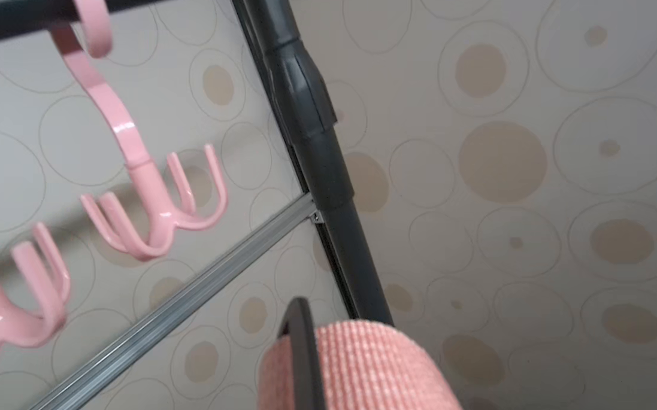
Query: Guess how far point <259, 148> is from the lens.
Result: approximately 0.685 metres
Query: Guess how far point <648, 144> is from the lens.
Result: approximately 0.455 metres
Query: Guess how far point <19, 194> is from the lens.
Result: approximately 0.420 metres
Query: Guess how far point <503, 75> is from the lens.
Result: approximately 0.504 metres
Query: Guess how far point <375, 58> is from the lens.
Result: approximately 0.589 metres
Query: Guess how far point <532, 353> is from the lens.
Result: approximately 0.648 metres
